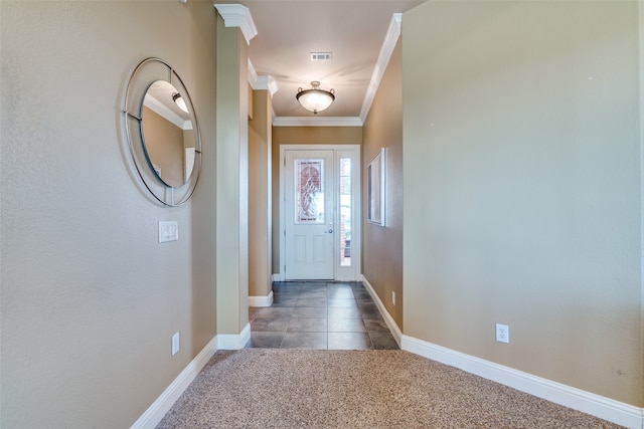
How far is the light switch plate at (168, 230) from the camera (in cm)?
160.8
